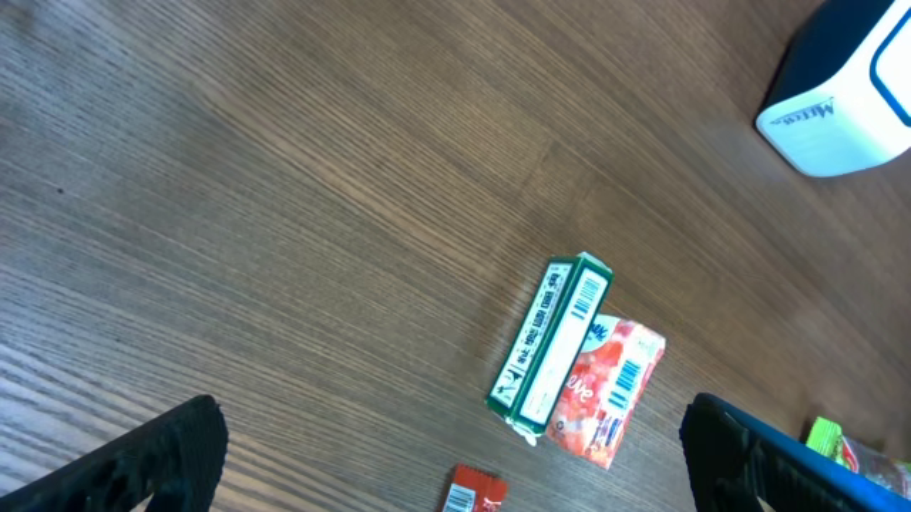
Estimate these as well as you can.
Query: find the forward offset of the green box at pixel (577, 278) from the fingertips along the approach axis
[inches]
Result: I'd say 5.7 in.
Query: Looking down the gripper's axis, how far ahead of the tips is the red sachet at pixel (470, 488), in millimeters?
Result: About 103 mm along the axis.
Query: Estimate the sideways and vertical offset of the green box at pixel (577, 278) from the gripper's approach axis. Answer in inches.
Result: To center the green box at pixel (577, 278) on the tool axis, the gripper moves 2.5 in to the right and 1.8 in down.
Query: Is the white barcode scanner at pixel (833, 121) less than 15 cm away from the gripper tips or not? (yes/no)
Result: No
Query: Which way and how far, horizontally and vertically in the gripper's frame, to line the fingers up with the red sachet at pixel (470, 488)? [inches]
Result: The gripper should go 0.3 in to the right and 6.2 in down.
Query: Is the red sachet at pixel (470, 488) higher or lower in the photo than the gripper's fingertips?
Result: In the photo, the red sachet at pixel (470, 488) appears lower than the gripper's fingertips.
